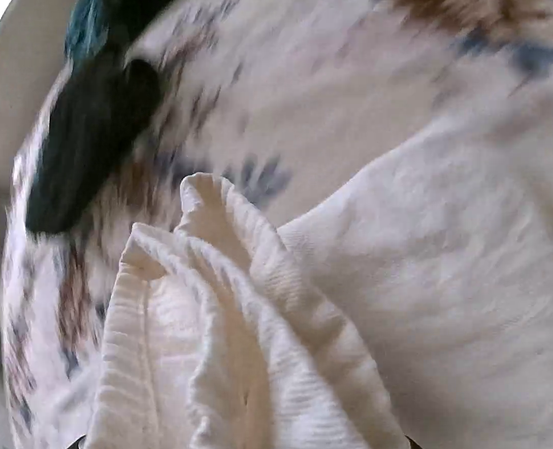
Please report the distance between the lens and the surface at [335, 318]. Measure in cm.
9.1cm
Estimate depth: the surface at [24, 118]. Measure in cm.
131.6cm
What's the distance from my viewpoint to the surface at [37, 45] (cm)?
107.0cm
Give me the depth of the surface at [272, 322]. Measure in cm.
8.5cm
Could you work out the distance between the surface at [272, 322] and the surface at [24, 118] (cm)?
200.5cm
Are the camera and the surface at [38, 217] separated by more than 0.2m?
yes
